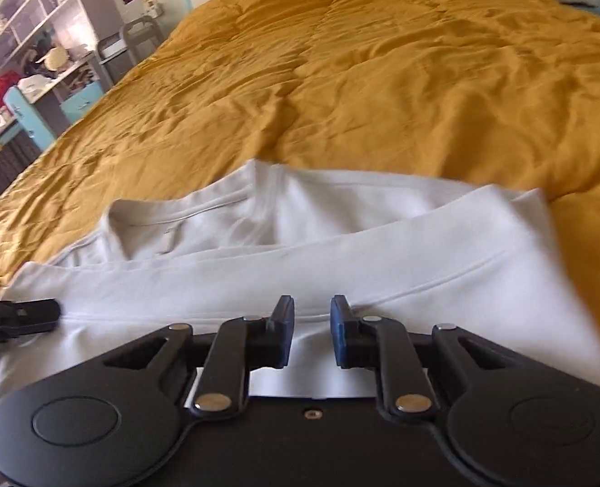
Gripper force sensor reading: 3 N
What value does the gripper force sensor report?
3 N.
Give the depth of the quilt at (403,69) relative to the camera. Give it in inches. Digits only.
13.4
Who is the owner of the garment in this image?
The photo cannot show that.
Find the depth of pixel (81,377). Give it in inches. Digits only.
2.3
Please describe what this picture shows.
A black gripper is positioned over a white garment lying on a mustard-yellow quilt, with some furniture and other items visible in the background.
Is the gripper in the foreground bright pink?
No, it is black.
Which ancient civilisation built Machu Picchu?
The Inca civilisation.
